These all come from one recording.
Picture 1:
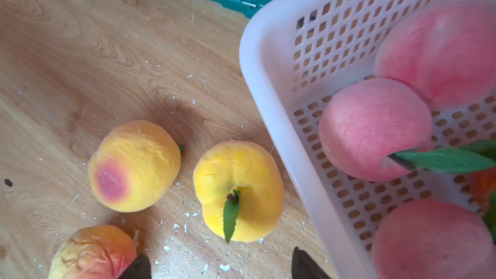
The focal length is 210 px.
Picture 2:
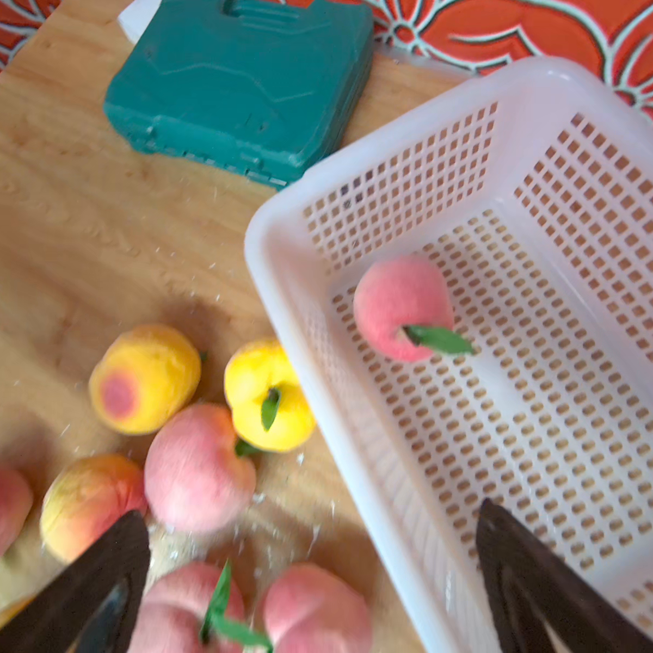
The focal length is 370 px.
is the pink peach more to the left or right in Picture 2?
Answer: Left
